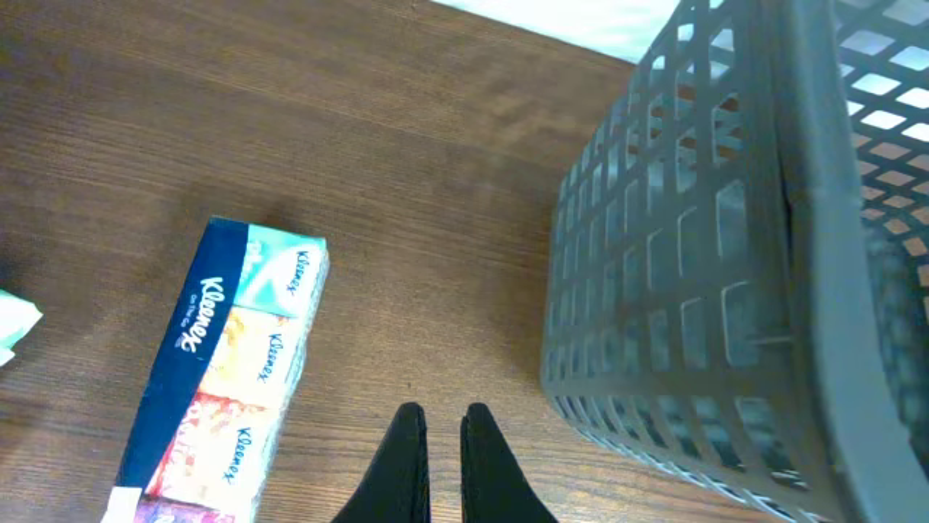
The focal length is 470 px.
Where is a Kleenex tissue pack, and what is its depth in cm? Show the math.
Pixel: (225, 379)
Edge pixels: (154, 362), (287, 405)
Span in pixels = √((287 − 154)² + (405 − 362)²) = 140 px
Physical span ≈ 7.7 cm
Depth = focal length × physical span ÷ span in pixels = 470 × 7.7 ÷ 140 = 25.9 cm
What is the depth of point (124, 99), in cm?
35.7
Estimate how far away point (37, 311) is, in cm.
26.0
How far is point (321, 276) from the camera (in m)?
0.317
